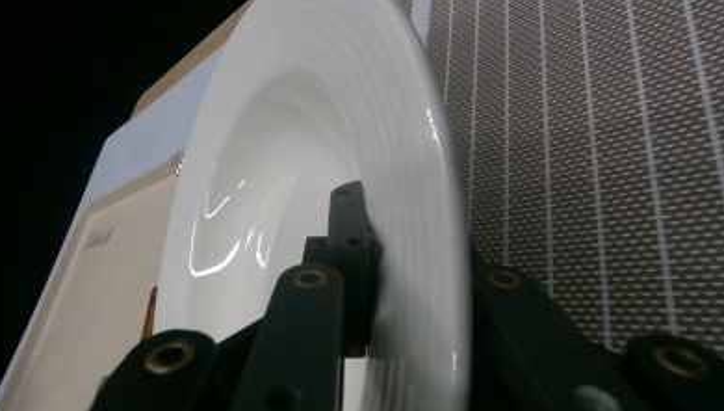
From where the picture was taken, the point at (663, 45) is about 4in away.
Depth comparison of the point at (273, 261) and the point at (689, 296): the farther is the point at (273, 261).
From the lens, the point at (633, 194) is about 4in away.
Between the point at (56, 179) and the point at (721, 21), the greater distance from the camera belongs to the point at (56, 179).
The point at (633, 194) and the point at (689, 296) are 1in apart.
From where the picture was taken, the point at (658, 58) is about 4in away.
